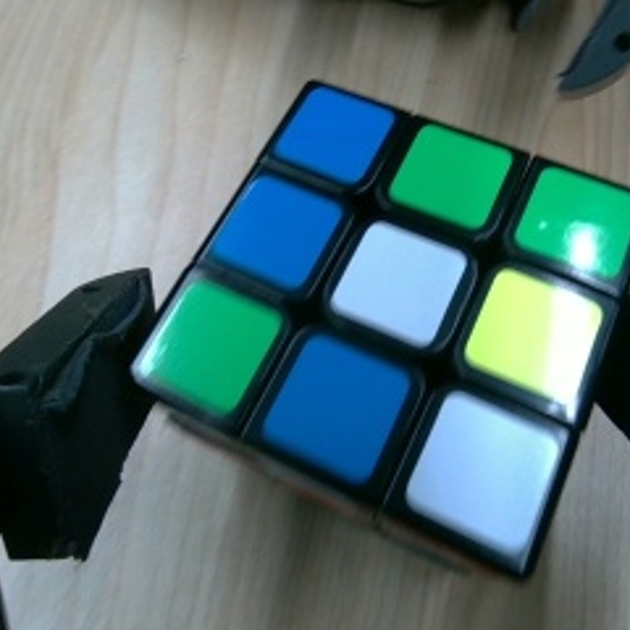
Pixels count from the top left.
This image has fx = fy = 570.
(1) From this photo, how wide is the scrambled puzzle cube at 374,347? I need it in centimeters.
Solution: 5.1 cm.
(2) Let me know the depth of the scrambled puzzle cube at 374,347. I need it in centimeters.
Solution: 6.7 cm.
